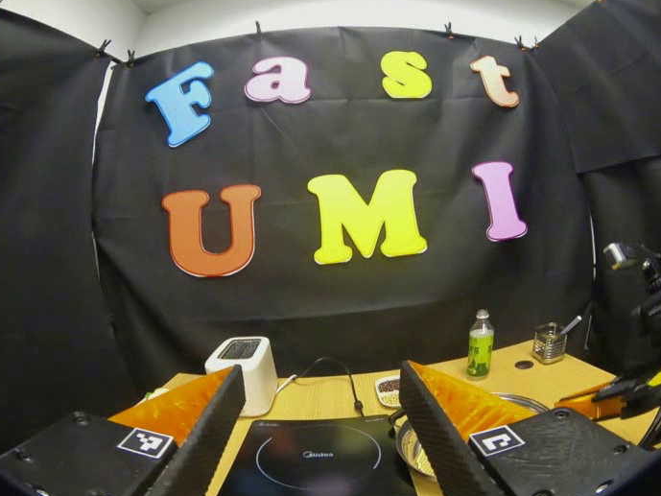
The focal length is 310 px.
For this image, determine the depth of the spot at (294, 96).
About 36.2 inches.
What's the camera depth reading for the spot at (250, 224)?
About 35.3 inches.
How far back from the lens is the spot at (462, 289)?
About 34.1 inches.
